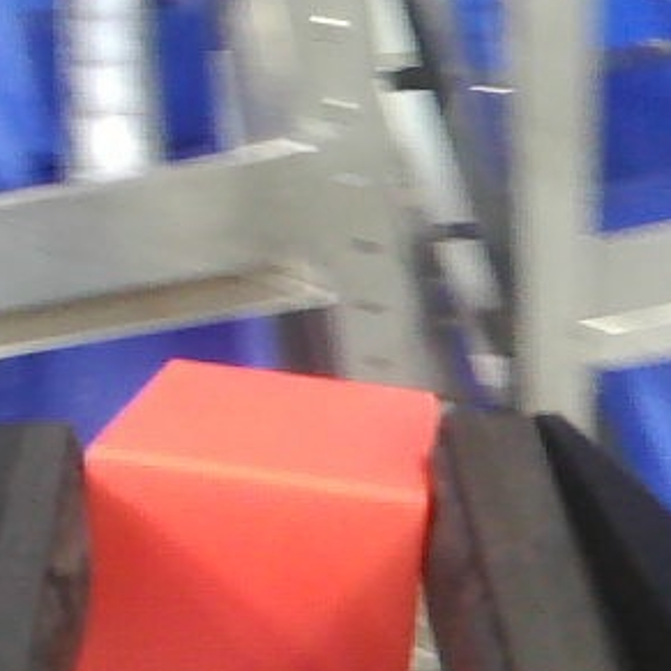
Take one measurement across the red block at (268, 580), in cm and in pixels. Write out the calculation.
Physical size ≈ 3.0 cm
Endpoints: (95, 562), (416, 596)
Size in pixels = √((416 - 95)² + (596 - 562)²) = 323 px
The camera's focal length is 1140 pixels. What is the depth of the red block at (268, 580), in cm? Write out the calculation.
Distance from the camera = focal length · physical size / size in pixels = 1140 · 3.0 / 323 = 10.6 cm
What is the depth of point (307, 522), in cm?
10.4
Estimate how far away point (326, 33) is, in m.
0.505
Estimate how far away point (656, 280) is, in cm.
67.0
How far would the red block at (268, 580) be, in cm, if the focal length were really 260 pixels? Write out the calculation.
Distance from the camera = focal length · physical size / size in pixels = 260 · 3.0 / 323 = 2.4 cm
